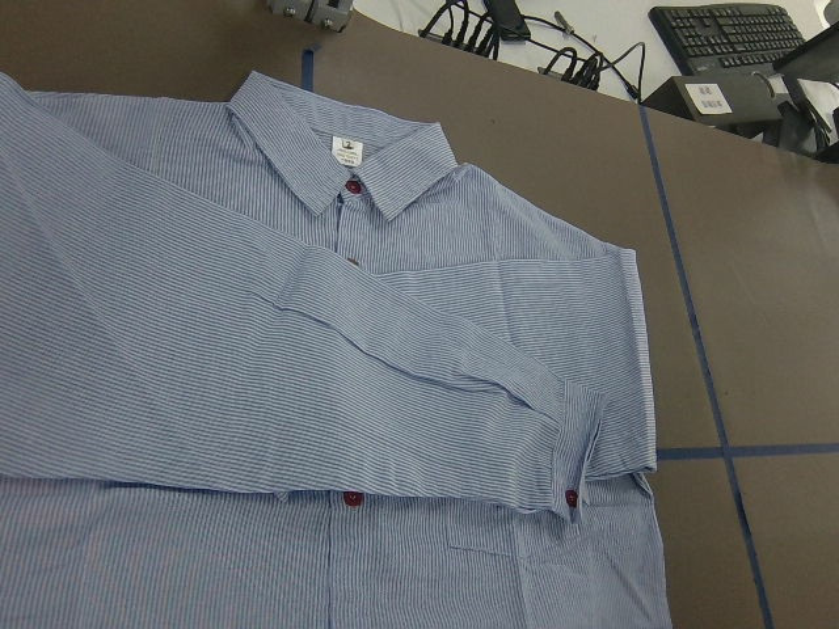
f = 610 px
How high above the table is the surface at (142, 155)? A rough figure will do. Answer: About 0 inches.
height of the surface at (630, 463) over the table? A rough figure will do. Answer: About 1 inch.
